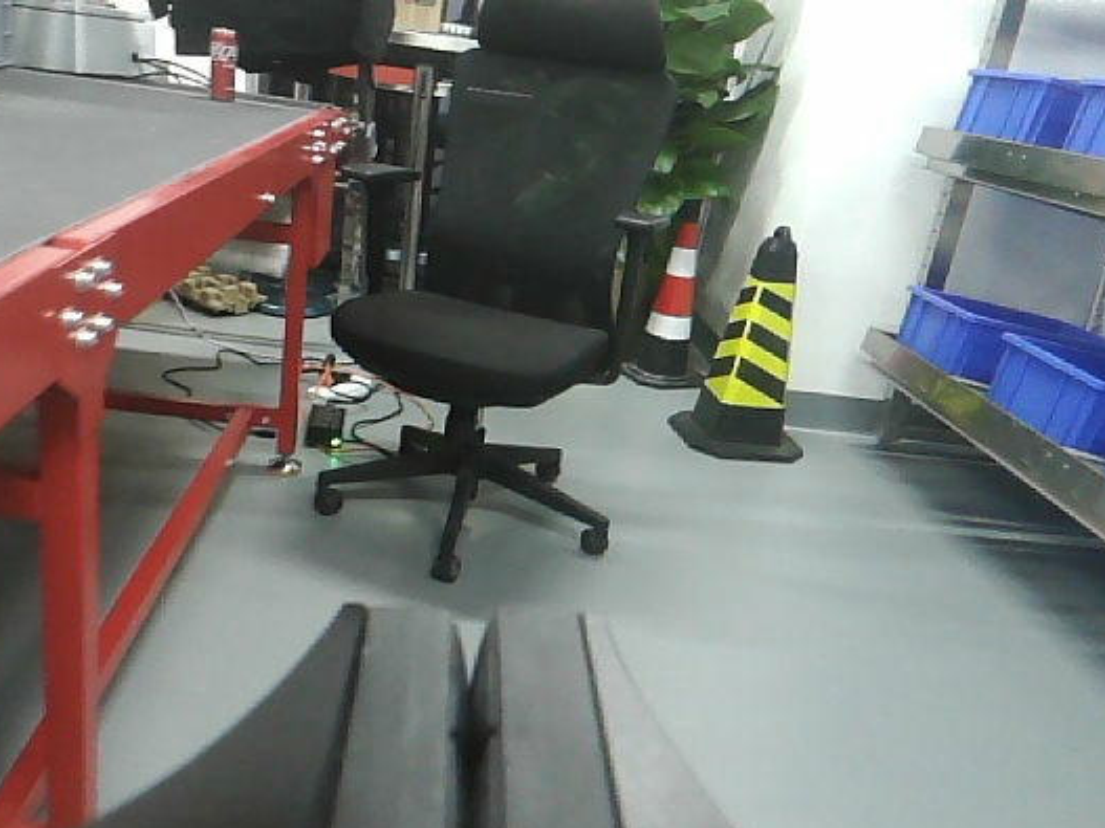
the blue bin at (1007, 105)_width = 0.14 metres
the blue bin at (1007, 105) z-depth = 2.35 metres
